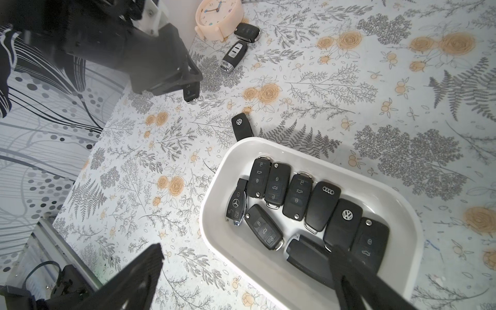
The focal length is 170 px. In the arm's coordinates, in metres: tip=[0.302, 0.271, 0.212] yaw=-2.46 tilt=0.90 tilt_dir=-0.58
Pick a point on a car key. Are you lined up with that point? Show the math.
Car key: at (260, 223)
Going straight down, the gripper lands at: (290, 239)
Gap right in the image ~ -0.042 m
Gap up in the image ~ 0.020 m
Image right, in the arm's axes = (cos(yaw), sin(yaw)) = (cos(-2.46), sin(-2.46)) = (-0.777, -0.630)
Image up, in the arm's axes = (-sin(yaw), cos(yaw)) = (0.630, -0.777)
Move = gap right * image right + gap up * image up = -0.042 * (-0.777, -0.630) + 0.020 * (0.630, -0.777) = (0.045, 0.011) m
Target = tip + move = (0.302, 0.271) + (0.045, 0.011) = (0.347, 0.282) m
Length of the move = sqrt(0.045**2 + 0.011**2) = 0.046 m
Lined up (within 0.02 m)? 0.046 >= 0.02, so no
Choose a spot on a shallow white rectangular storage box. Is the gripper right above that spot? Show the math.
Shallow white rectangular storage box: at (260, 265)
Going straight down, the gripper lands at: (290, 239)
Gap right in the image ~ -0.046 m
Gap up in the image ~ -0.034 m
Image right, in the arm's axes = (cos(yaw), sin(yaw)) = (cos(-2.46), sin(-2.46)) = (-0.777, -0.630)
Image up, in the arm's axes = (-sin(yaw), cos(yaw)) = (0.630, -0.777)
Move = gap right * image right + gap up * image up = -0.046 * (-0.777, -0.630) + (-0.034) * (0.630, -0.777) = (0.014, 0.055) m
Target = tip + move = (0.302, 0.271) + (0.014, 0.055) = (0.316, 0.326) m
Length of the move = sqrt(0.014**2 + 0.055**2) = 0.057 m
Lined up (within 0.02 m)? 0.057 >= 0.02, so no
